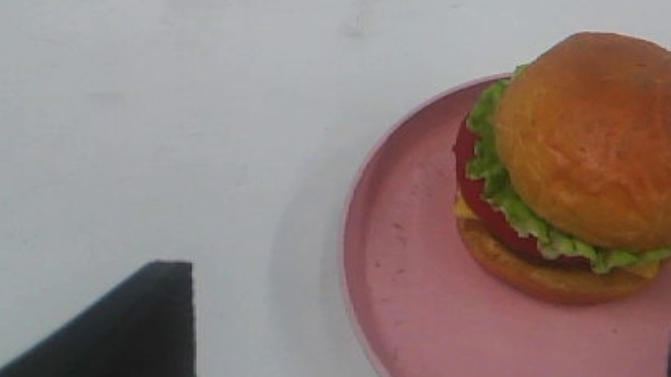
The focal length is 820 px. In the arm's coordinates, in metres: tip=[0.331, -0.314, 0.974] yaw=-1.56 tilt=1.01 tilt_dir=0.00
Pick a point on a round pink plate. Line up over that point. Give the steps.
Round pink plate: at (567, 374)
Going straight down, the gripper lands: below the picture
Offset right in the picture ≈ 0.068 m
Offset up in the picture ≈ 0.072 m
Picture right, in the arm's axes = (cos(yaw), sin(yaw)) = (cos(-1.56), sin(-1.56)) = (0.011, -1.000)
Picture up, in the arm's axes = (-sin(yaw), cos(yaw)) = (1.000, 0.011)
Move = offset right × picture right + offset up × picture up = 0.068 × (0.011, -1.000) + 0.072 × (1.000, 0.011) = (0.073, -0.067) m
Goal = tip + move = (0.331, -0.314) + (0.073, -0.067) = (0.404, -0.381) m
Length of the move = √(0.073² + (-0.067)²) = 0.099 m
Already lined up (within 0.02 m)? 0.099 ≥ 0.02, so no
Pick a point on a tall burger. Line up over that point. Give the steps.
Tall burger: at (600, 166)
Going straight down, the gripper lands: below the picture
Offset right in the picture ≈ 0.072 m
Offset up in the picture ≈ 0.125 m
Picture right, in the arm's axes = (cos(yaw), sin(yaw)) = (cos(-1.56), sin(-1.56)) = (0.011, -1.000)
Picture up, in the arm's axes = (-sin(yaw), cos(yaw)) = (1.000, 0.011)
Move = offset right × picture right + offset up × picture up = 0.072 × (0.011, -1.000) + 0.125 × (1.000, 0.011) = (0.126, -0.071) m
Goal = tip + move = (0.331, -0.314) + (0.126, -0.071) = (0.457, -0.385) m
Length of the move = √(0.126² + (-0.071)²) = 0.145 m
Already lined up (within 0.02 m)? 0.145 ≥ 0.02, so no
